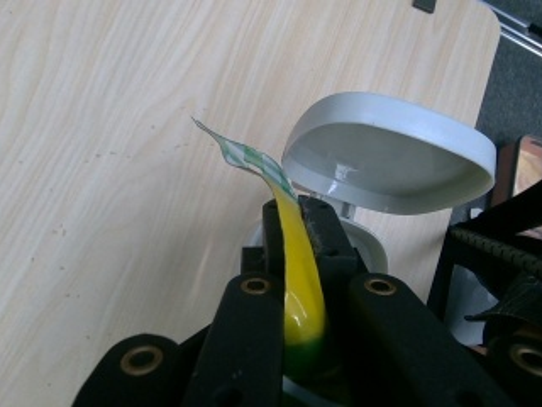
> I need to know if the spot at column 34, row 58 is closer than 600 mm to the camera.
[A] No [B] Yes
[B] Yes
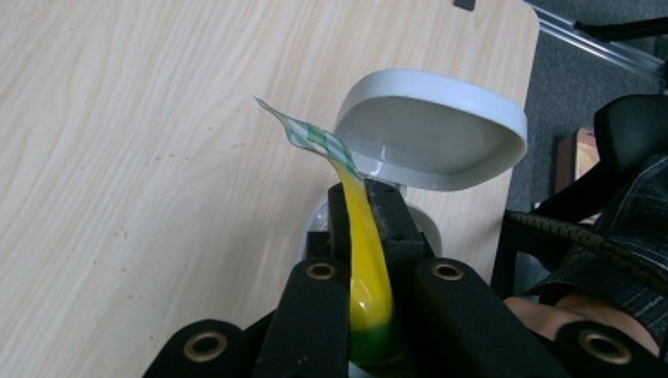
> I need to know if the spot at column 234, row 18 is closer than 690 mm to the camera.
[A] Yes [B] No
[A] Yes
